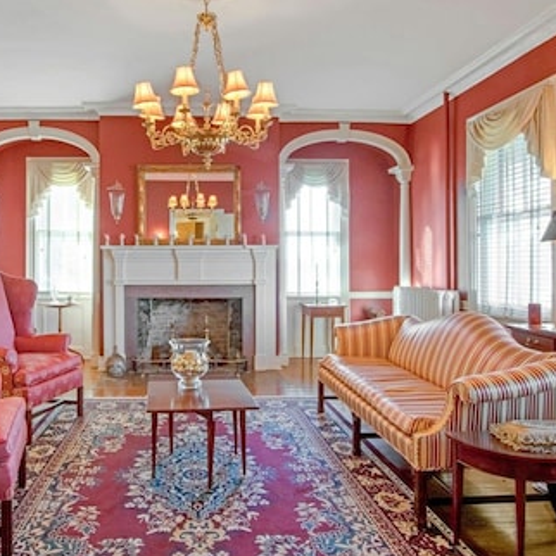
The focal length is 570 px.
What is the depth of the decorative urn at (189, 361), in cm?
362.9
